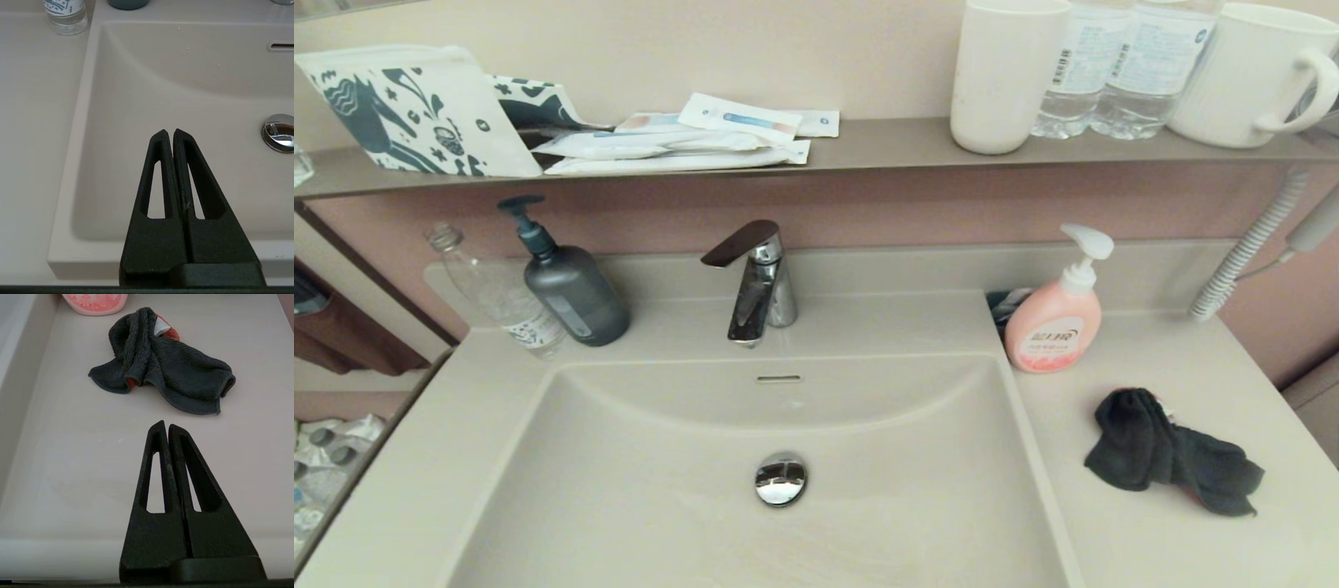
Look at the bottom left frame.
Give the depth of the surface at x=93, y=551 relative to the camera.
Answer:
The estimated depth of the surface at x=93, y=551 from the camera is 24.0 cm.
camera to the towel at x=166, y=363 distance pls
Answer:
The z-distance from the camera to the towel at x=166, y=363 is 32.3 cm.
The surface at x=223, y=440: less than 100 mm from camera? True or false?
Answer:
False.
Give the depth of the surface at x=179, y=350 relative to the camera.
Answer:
The surface at x=179, y=350 sits 32.8 cm from the camera.
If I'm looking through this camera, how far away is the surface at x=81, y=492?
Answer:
The surface at x=81, y=492 lies at roughly 27.1 cm from the camera.
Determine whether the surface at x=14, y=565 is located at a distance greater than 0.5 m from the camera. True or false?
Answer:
False.
